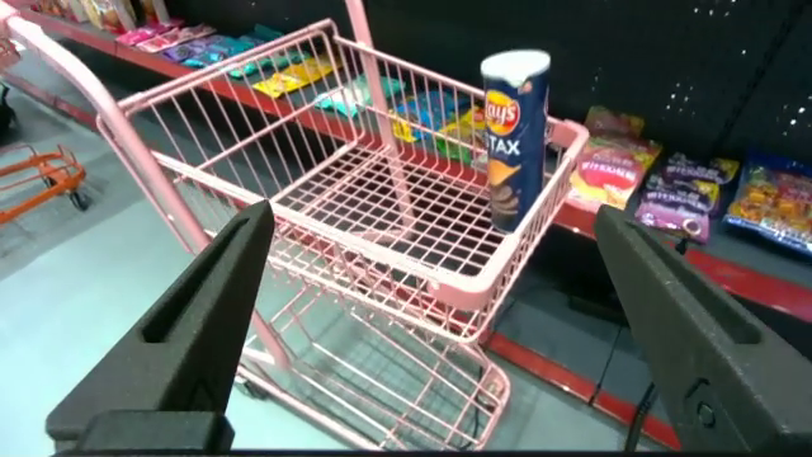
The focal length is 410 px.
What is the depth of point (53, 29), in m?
1.582
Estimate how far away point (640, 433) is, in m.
0.861
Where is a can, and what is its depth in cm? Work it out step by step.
Pixel: (515, 140)
Opposite edges: (486, 140), (546, 140)
Apparent span = 546 - 486 = 60 px
Real span: about 6.5 cm
Distance = focal length * real span / apparent span = 410 * 6.5 / 60 = 44.4 cm
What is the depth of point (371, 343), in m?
1.091
